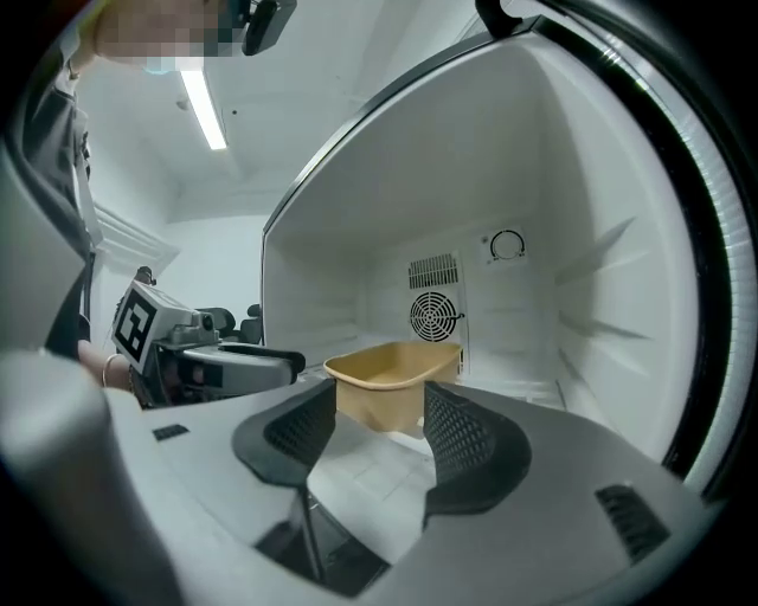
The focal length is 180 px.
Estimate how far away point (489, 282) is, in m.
0.229
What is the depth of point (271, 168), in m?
2.231
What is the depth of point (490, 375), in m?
0.221
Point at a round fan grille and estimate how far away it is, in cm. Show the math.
Position in the image: (435, 316)
Edge pixels: (416, 300), (450, 334)
Size in the image = √((450 - 416)² + (334 - 300)²) = 48 px
Physical size ≈ 8.0 cm
Distance from the camera = focal length · physical size / size in the image = 180 · 8.0 / 48 = 30.0 cm
